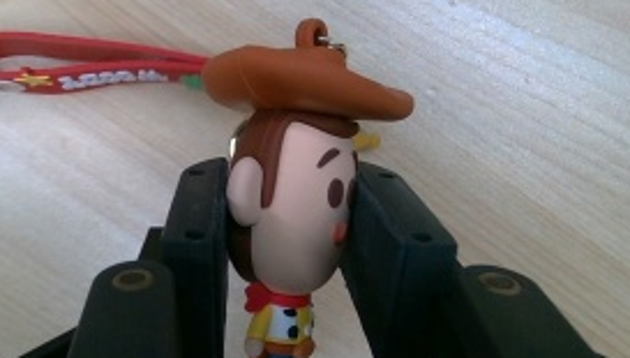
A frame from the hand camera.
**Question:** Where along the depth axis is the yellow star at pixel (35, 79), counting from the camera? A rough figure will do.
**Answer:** ~15 centimetres

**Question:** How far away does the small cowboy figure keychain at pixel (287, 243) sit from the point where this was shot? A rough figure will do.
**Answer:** ~9 centimetres

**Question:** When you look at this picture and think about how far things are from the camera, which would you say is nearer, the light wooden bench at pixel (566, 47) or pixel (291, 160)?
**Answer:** Pixel (291, 160)

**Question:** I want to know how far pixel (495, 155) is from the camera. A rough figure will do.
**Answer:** ~17 centimetres

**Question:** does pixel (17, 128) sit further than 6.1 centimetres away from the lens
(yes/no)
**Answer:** Yes

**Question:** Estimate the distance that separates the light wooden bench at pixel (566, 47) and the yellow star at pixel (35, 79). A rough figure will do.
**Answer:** ~16 centimetres

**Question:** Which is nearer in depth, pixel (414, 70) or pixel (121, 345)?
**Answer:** Pixel (121, 345)

